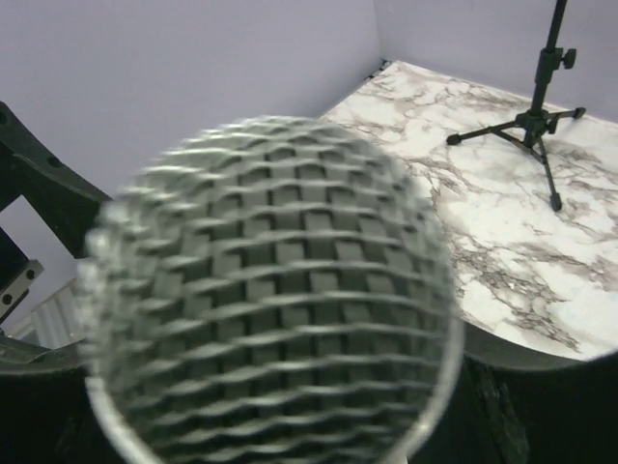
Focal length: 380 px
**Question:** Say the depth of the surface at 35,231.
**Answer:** Depth: 569 millimetres.

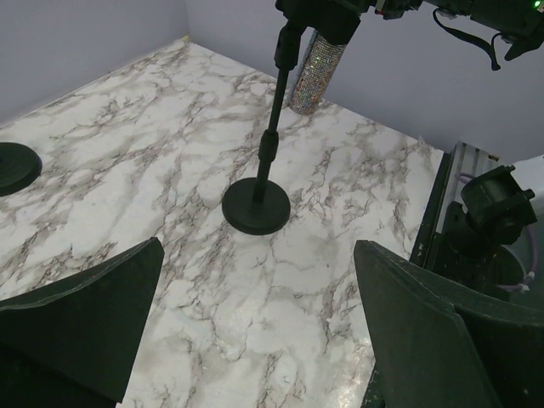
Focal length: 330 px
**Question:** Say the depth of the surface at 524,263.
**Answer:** Depth: 551 millimetres.

